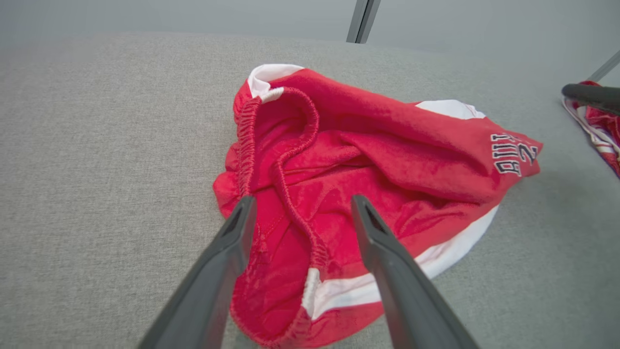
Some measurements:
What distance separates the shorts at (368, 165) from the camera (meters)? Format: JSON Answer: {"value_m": 0.194}
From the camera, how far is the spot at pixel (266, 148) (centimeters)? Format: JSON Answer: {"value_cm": 19.8}
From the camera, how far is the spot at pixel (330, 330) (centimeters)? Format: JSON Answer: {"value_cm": 13.3}
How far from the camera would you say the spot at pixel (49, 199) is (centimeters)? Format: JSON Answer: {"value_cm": 16.4}
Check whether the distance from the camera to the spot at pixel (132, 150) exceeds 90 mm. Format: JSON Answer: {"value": true}
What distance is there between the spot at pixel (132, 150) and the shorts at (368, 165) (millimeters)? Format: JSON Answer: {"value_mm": 197}
